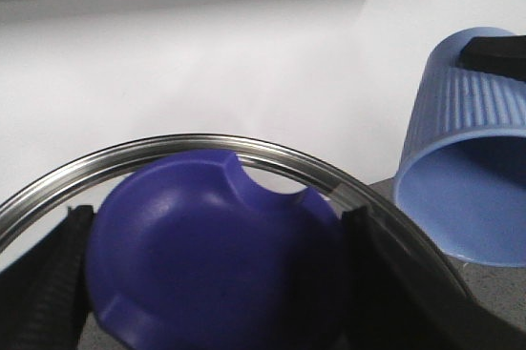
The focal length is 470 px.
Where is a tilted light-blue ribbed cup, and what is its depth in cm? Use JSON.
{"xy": [469, 156], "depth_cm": 25.9}
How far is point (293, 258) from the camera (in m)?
0.11
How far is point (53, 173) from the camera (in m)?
0.18
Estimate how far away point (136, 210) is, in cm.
11.7
